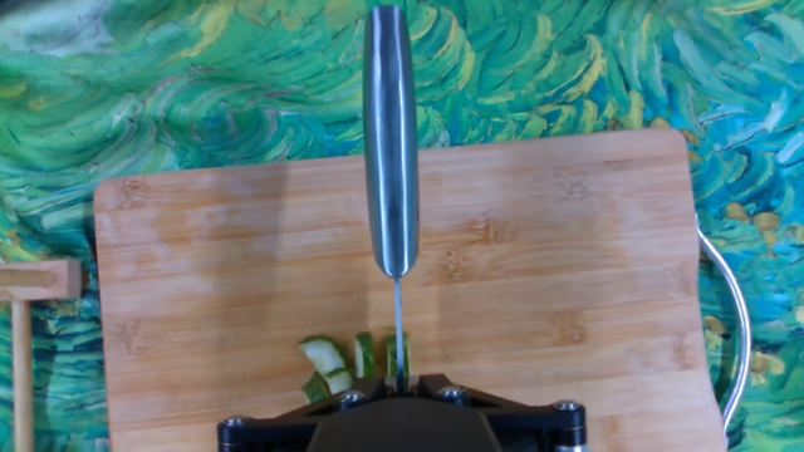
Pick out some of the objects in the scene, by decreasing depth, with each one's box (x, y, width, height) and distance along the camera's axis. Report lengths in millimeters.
wooden cutting board: [95, 129, 630, 323]; 330 mm
green cucumber piece: [386, 333, 24, 44]; 320 mm
green cucumber piece: [299, 336, 48, 41]; 320 mm
green cucumber piece: [356, 331, 20, 47]; 317 mm
green cucumber piece: [302, 372, 27, 32]; 315 mm
wooden tool: [0, 260, 82, 192]; 313 mm
green cucumber piece: [324, 369, 29, 25]; 309 mm

